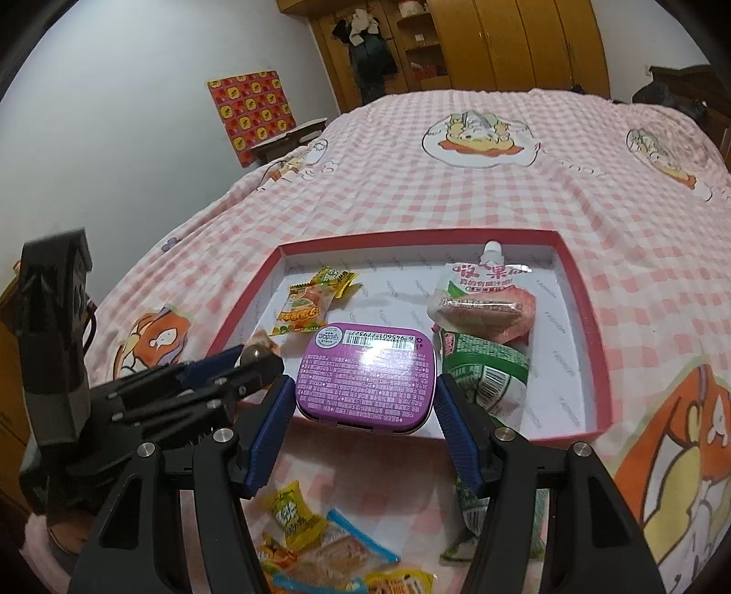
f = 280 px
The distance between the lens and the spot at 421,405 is 102 mm.
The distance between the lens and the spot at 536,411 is 140 mm.
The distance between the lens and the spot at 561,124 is 466 mm.
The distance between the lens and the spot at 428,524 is 117 mm.
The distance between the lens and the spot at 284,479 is 154 mm.
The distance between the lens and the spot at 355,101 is 2776 mm.
